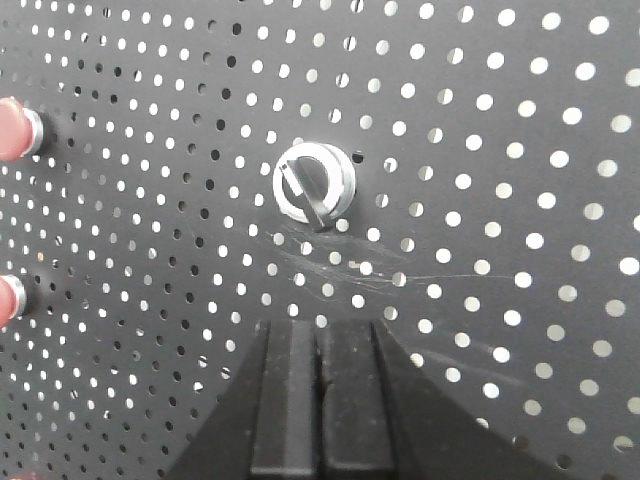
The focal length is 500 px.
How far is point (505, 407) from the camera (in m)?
0.214
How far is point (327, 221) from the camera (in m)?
0.235
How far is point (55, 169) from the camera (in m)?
0.333
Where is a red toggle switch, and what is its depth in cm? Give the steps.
Position in the image: (21, 124)
Edge pixels: (22, 105), (22, 156)
Size in pixels = 156 - 105 = 51 px
Real size ≈ 3.2 cm
Depth = focal length × real size / size in pixels = 500 × 3.2 / 51 = 31.4 cm
